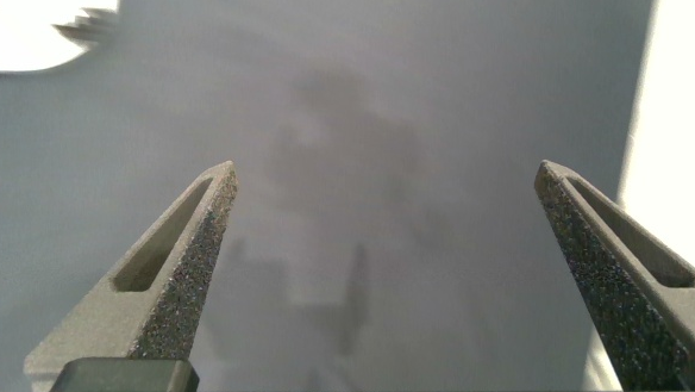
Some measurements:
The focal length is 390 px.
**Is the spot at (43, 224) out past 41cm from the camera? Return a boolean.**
False

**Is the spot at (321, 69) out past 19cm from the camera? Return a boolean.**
True

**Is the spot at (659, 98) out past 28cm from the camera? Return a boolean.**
True

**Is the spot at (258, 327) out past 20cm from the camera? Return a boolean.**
True

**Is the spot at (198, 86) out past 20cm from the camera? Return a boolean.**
True

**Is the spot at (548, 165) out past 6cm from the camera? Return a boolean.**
True

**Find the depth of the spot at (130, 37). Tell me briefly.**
Looking through the camera, the spot at (130, 37) is about 31.6cm away.

